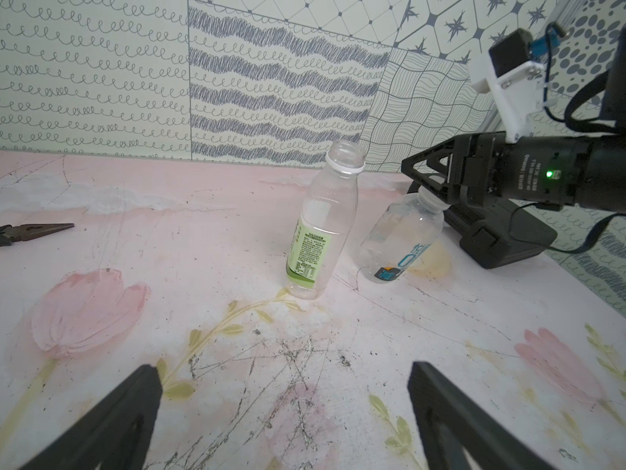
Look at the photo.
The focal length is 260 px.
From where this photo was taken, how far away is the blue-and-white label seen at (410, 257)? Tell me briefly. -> Roughly 0.392 meters.
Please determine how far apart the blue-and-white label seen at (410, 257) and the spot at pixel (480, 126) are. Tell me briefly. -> The distance is about 0.638 meters.
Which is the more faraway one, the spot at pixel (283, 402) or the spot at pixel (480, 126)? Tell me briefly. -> Probably the spot at pixel (480, 126).
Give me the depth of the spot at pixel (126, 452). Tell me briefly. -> It's about 0.076 meters away.
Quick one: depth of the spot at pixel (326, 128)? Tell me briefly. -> The spot at pixel (326, 128) sits about 0.647 meters away.
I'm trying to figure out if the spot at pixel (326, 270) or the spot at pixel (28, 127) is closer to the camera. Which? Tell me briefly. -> It looks like the spot at pixel (326, 270) is nearer.
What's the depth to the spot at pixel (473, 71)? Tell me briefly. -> The spot at pixel (473, 71) sits about 0.280 meters away.
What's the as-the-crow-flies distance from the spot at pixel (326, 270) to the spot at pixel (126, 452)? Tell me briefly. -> I get 0.272 meters.
